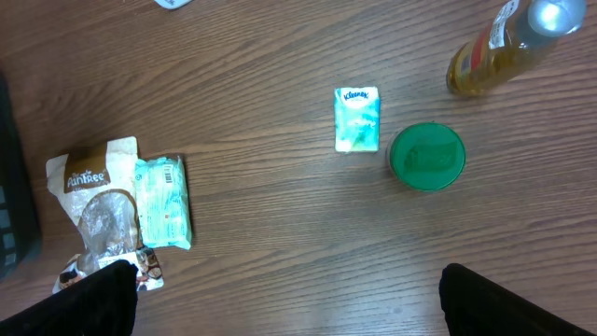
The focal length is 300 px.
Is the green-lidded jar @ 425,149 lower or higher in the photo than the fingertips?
higher
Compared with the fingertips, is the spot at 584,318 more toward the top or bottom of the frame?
bottom
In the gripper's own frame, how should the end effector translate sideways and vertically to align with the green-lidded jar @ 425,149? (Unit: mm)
121 to the right, 32 down
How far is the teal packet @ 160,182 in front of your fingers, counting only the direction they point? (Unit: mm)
298
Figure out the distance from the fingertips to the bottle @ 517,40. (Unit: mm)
232
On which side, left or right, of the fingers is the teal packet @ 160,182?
left
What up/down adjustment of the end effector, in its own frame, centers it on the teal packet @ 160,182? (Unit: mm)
122 down
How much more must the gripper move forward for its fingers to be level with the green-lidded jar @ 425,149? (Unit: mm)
193
